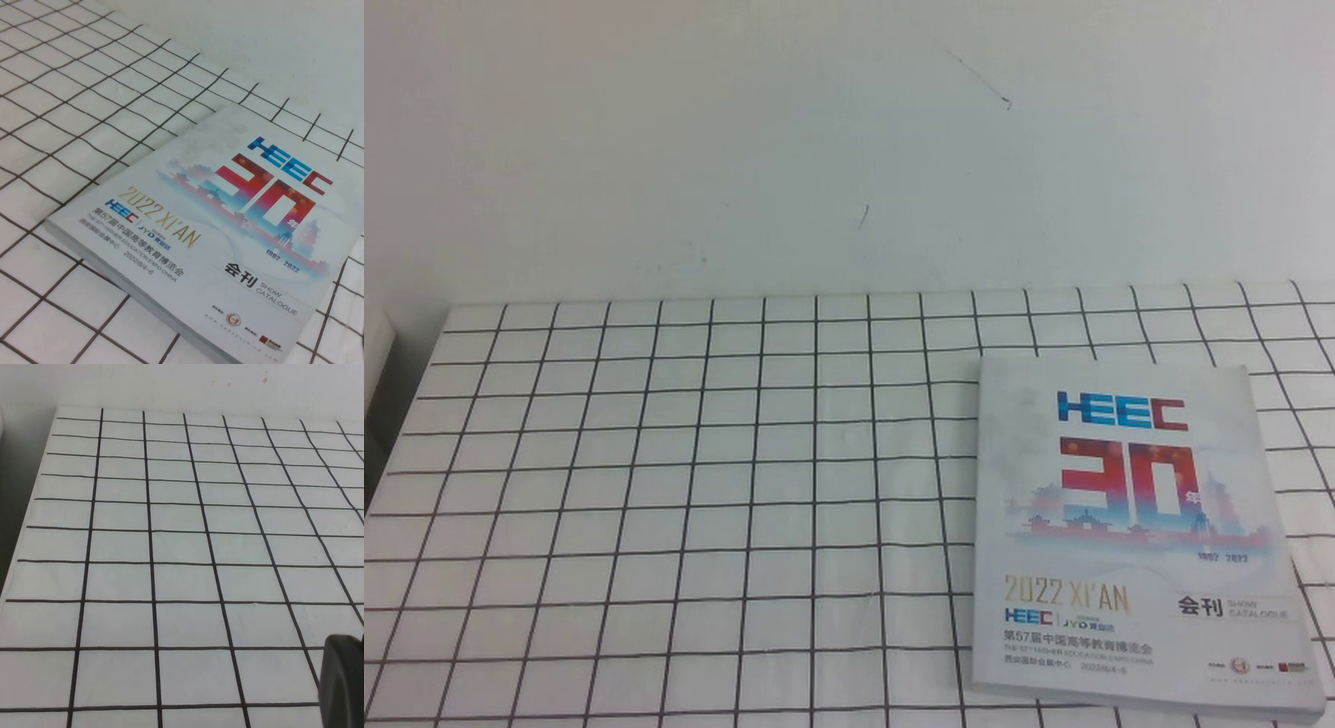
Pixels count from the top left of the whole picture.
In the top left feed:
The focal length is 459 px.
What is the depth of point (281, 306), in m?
0.37
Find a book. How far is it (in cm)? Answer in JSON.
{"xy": [227, 228], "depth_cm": 41.6}
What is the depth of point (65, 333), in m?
0.32
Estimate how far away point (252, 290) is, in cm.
37.3
